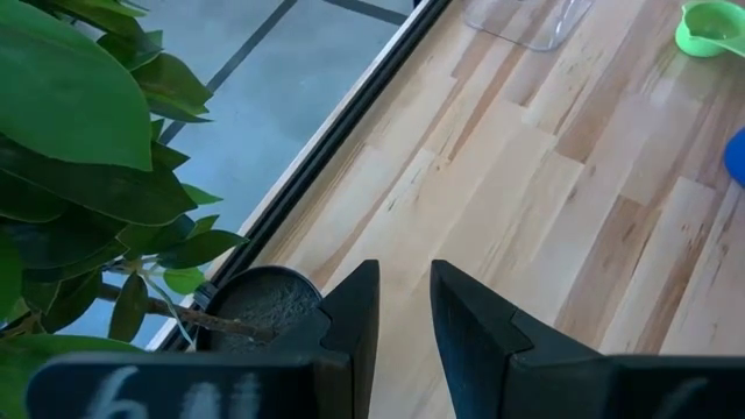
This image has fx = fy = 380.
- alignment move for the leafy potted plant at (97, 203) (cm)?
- left: 8.1 cm / up: 2.5 cm
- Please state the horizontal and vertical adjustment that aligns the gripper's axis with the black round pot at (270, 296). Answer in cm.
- left: 10.9 cm / down: 13.9 cm
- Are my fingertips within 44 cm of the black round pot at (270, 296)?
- yes
